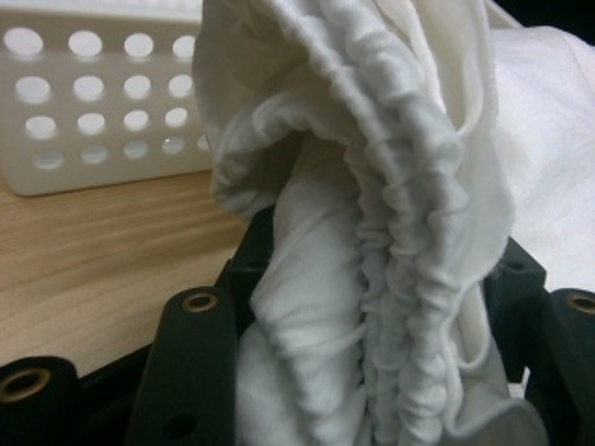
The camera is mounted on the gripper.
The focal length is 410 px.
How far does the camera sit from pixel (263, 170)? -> 99mm.
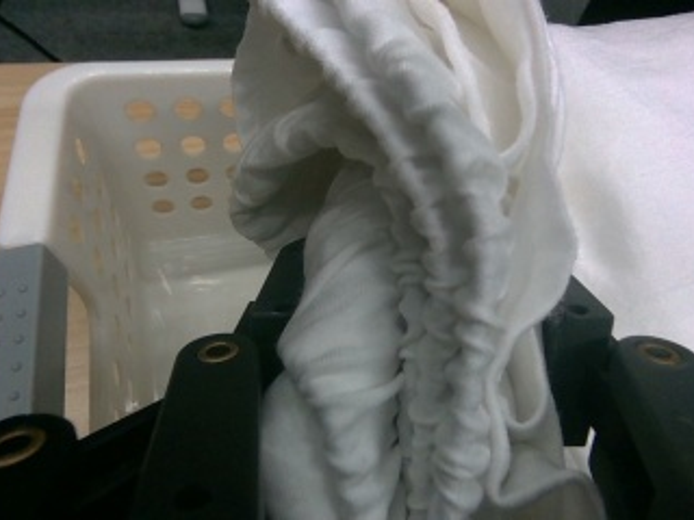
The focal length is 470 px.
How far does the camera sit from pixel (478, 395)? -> 66mm.
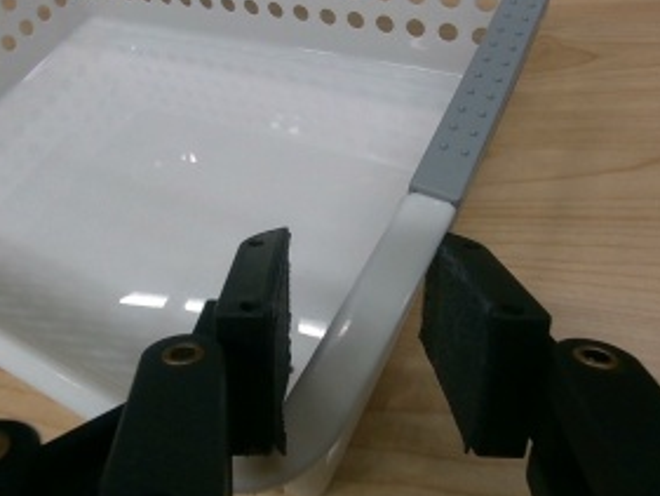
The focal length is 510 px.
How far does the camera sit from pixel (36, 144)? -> 250mm.
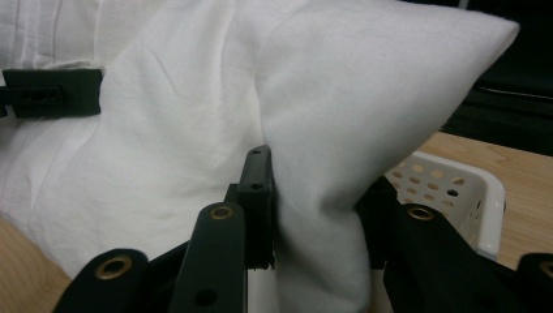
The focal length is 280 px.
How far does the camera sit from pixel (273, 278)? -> 85mm.
